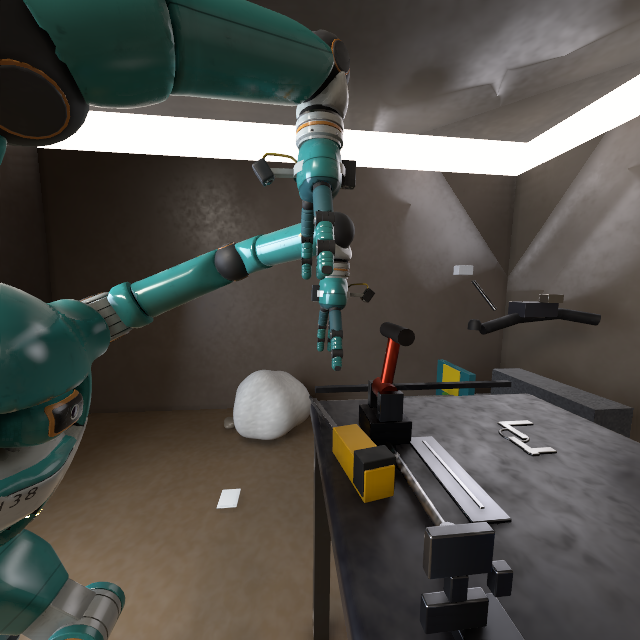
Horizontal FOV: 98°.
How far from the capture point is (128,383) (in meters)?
2.460

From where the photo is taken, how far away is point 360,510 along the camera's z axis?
1.333ft

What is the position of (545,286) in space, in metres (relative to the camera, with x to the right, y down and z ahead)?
(1.903, -0.283, 2.337)

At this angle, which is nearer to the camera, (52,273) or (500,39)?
(500,39)

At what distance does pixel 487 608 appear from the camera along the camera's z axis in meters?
0.250

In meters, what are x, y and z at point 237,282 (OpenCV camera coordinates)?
(-0.734, -0.334, 2.463)

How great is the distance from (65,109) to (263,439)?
81.50 inches

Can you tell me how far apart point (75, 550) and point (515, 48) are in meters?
3.365

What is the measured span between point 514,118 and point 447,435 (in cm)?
280.0

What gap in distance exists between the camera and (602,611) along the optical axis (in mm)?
281

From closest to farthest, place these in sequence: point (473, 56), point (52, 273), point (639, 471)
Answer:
point (639, 471) → point (473, 56) → point (52, 273)

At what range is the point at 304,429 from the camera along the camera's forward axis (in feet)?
7.260

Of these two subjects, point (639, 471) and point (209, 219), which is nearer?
point (639, 471)

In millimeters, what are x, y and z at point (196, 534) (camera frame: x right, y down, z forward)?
(-564, 980, 1265)

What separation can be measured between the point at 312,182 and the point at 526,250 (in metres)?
2.944

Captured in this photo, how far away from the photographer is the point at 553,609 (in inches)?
11.12

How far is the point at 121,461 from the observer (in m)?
1.787

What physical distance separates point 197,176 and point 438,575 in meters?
2.772

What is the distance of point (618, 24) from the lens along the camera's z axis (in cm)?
144.0

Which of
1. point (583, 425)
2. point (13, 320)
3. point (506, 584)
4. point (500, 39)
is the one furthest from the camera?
point (500, 39)

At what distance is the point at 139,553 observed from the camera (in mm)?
1172

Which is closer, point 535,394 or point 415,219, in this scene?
point 535,394

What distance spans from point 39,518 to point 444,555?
6.526 feet
